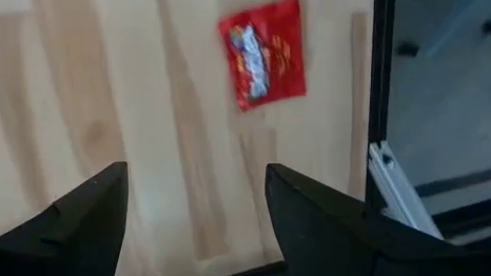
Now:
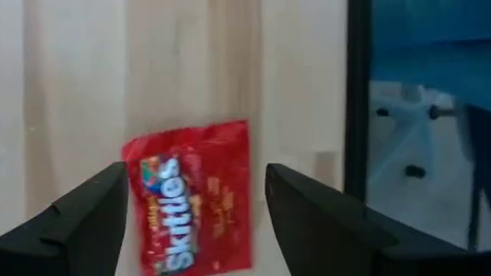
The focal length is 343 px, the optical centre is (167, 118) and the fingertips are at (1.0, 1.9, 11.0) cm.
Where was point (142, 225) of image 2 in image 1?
[234, 70]
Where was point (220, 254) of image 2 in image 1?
[284, 85]
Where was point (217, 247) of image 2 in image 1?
[282, 81]
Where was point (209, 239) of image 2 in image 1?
[276, 76]
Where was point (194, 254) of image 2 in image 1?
[267, 86]
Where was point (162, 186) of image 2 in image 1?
[244, 44]
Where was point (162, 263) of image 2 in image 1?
[248, 93]
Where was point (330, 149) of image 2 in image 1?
[363, 9]
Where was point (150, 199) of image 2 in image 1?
[237, 53]
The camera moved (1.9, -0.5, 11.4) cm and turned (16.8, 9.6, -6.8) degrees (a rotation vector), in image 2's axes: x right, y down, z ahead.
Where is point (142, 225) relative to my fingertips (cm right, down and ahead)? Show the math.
Match in image 1: (234, 70)
Lens distortion: small
With the camera's turn undone = (234, 70) rotated by (-16.8, -9.6, 6.8) degrees = (175, 176)
Parallax in y = 176 − 225 = -49 px
Pixels from centre = 176 − 118 = 58 px
Depth = (focal length × move down − pixels from centre × move ahead) ÷ parallax = (343 × (-0.5) − 58 × 11.4) ÷ (-49) = (-171.5 − 661.2) ÷ (-49) = -832.7 ÷ (-49) = 17.0 cm
Right of the camera = (x − centre x) × depth ÷ focal length = (142 − 167) × 17.0 ÷ 343 = -1.2 cm
Down from the camera = (y − centre y) × depth ÷ focal length = (225 − 118) × 17.0 ÷ 343 = 5.3 cm
From the fingertips = (right, down, depth) − fingertips = (-1.2, 5.3, 17.0) − (1.0, 1.9, 11.0) = (-2.2, 3.4, 6.0) cm
Would closing now pinch that exact spot? no
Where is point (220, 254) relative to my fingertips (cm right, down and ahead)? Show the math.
Match in image 1: (284, 85)
Lens distortion: small
With the camera's turn undone = (284, 85) rotated by (-16.8, -9.6, 6.8) degrees = (221, 196)
Parallax in y = 196 − 254 = -58 px
Pixels from centre = 196 − 118 = 78 px
Depth = (focal length × move down − pixels from centre × move ahead) ÷ parallax = (343 × (-0.5) − 78 × 11.4) ÷ (-58) = (-171.5 − 889.2) ÷ (-58) = -1060.7 ÷ (-58) = 18.3 cm
Right of the camera = (x − centre x) × depth ÷ focal length = (220 − 167) × 18.3 ÷ 343 = 2.8 cm
Down from the camera = (y − centre y) × depth ÷ focal length = (254 − 118) × 18.3 ÷ 343 = 7.3 cm
From the fingertips = (right, down, depth) − fingertips = (2.8, 7.3, 18.3) − (1.0, 1.9, 11.0) = (1.8, 5.4, 7.3) cm
Would closing now pinch that exact spot? no
